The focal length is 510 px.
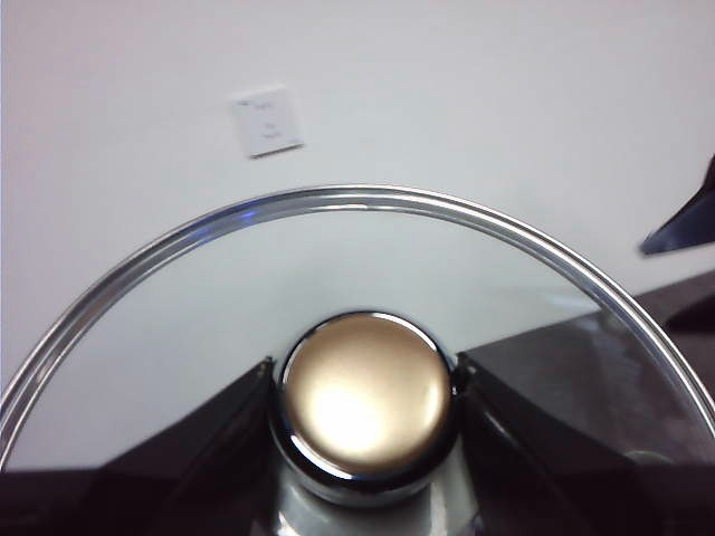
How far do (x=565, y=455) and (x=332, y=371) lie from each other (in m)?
0.049

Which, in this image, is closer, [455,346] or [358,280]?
[358,280]

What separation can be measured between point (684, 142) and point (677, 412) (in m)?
0.963

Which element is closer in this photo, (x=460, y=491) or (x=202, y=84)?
(x=460, y=491)

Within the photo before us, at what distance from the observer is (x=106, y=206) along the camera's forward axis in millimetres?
765

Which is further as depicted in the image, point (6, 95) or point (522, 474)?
point (6, 95)

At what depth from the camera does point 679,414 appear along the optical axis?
0.724 ft

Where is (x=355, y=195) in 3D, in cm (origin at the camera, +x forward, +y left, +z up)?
(28.3, 0.6, 4.1)

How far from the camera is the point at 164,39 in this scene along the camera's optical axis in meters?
0.717

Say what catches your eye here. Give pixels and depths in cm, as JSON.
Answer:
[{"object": "lid", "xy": [336, 280], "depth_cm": 78.4}]

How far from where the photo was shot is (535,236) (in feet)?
0.860

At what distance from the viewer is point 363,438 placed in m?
0.102

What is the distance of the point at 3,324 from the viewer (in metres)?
0.785

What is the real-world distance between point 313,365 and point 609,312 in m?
0.198

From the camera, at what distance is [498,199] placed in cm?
92.9

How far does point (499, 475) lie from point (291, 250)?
67.1cm

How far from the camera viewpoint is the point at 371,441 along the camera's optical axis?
0.333ft

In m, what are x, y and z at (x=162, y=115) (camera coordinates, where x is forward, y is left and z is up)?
(0.747, 0.298, 0.225)
